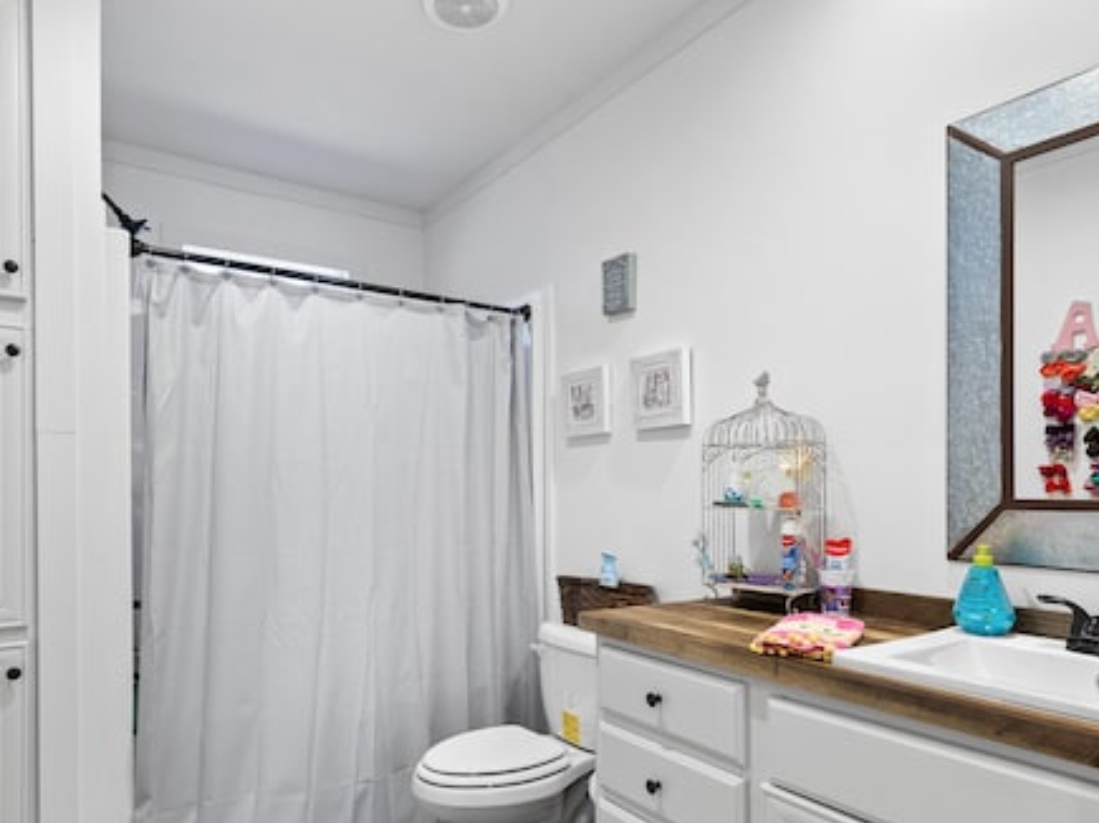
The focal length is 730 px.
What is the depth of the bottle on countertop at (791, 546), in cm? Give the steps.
Edge pixels: (791, 490), (795, 588)
True span ≈ 23.6 cm
Apparent span = √((795 − 791)² + (588 − 490)²) = 98 px
Distance = focal length × true span / apparent span = 730 × 23.6 / 98 = 175.8 cm
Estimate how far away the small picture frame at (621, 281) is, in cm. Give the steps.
Edge pixels: (618, 254), (618, 318)
True span ≈ 20.8 cm
Apparent span = 318 − 254 = 64 px
Distance = focal length × true span / apparent span = 730 × 20.8 / 64 = 237.2 cm
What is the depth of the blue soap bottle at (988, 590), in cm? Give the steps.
Edge pixels: (975, 546), (1009, 634)
True span ≈ 18.3 cm
Apparent span = √((1009 − 975)² + (634 − 546)²) = 94 px
Distance = focal length × true span / apparent span = 730 × 18.3 / 94 = 142.1 cm
